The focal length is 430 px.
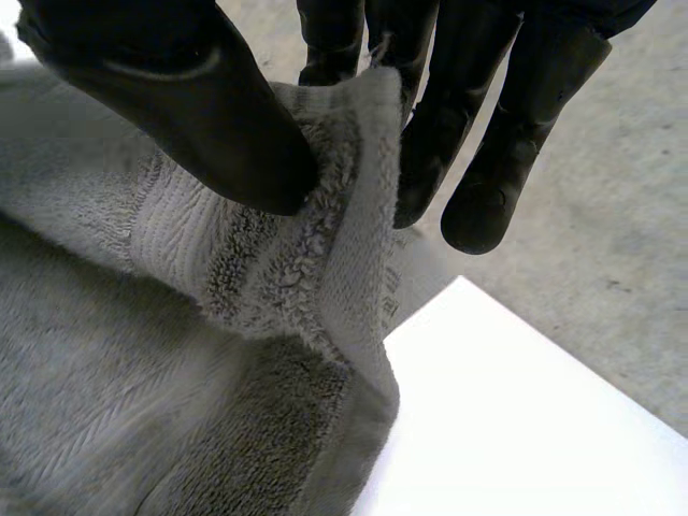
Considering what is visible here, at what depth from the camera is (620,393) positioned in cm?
52.6

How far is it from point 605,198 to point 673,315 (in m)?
0.161

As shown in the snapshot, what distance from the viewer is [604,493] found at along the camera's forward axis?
0.330 meters

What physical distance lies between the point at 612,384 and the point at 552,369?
0.124 meters

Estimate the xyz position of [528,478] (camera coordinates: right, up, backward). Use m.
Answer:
(0.135, -0.161, -0.300)

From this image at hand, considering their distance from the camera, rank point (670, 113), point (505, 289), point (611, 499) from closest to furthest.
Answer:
point (611, 499), point (670, 113), point (505, 289)

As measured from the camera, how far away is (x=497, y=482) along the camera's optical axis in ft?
0.926

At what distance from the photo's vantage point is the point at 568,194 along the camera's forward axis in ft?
1.752

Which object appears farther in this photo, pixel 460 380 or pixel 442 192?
pixel 442 192

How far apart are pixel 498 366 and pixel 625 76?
367mm

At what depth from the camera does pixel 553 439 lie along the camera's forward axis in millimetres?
361

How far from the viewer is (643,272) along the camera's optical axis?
510 mm

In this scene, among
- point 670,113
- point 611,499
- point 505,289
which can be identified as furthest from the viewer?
point 505,289

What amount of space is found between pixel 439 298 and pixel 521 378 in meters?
0.124

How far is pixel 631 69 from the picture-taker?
0.483 m

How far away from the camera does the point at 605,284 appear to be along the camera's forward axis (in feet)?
1.742

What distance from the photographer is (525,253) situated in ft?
1.871

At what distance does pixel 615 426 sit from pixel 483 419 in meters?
0.211

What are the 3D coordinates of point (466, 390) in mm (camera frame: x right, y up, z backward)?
(107, -115, -358)

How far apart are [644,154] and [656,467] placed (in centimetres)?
33.8

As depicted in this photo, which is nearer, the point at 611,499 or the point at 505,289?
the point at 611,499

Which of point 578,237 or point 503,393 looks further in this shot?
point 578,237

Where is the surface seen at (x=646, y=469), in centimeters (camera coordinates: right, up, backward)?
(28.9, -20.3, -39.6)
